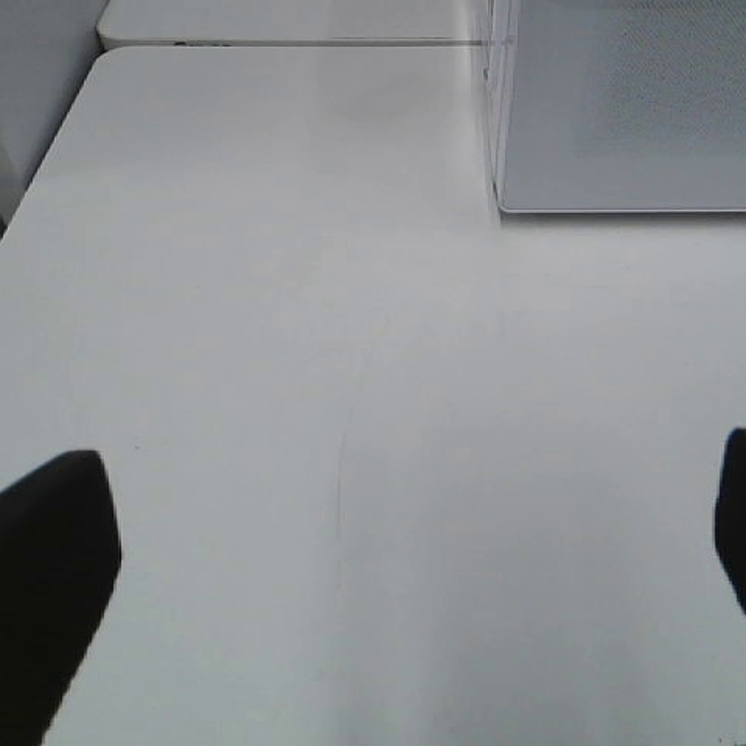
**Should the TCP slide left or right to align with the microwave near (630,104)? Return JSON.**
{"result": "right"}

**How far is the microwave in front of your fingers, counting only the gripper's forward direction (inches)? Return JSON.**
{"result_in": 14.8}

